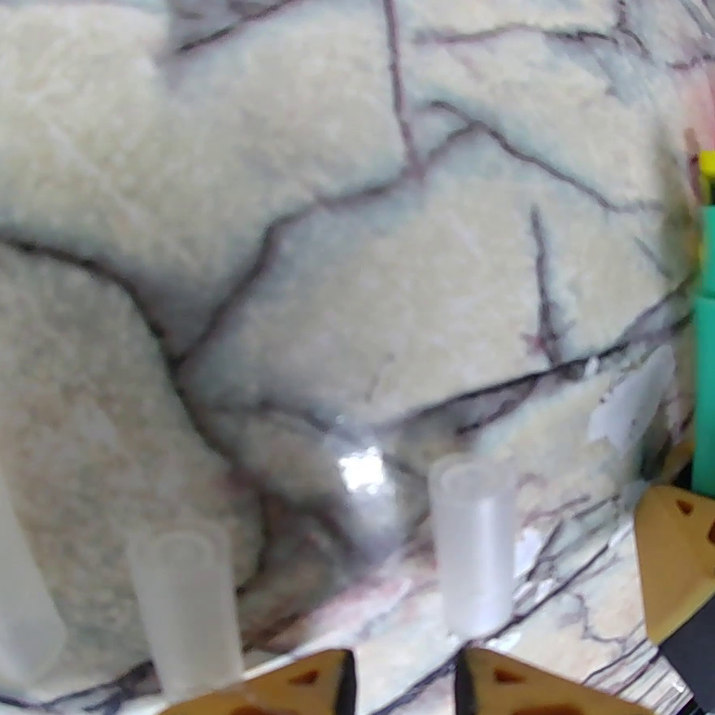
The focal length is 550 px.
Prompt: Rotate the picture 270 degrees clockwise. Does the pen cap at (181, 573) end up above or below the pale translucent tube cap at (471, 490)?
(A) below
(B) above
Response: (A) below

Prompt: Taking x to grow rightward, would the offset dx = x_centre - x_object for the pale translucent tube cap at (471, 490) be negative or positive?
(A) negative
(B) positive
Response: (A) negative

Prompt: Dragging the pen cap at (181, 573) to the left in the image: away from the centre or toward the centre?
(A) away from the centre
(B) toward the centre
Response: (A) away from the centre

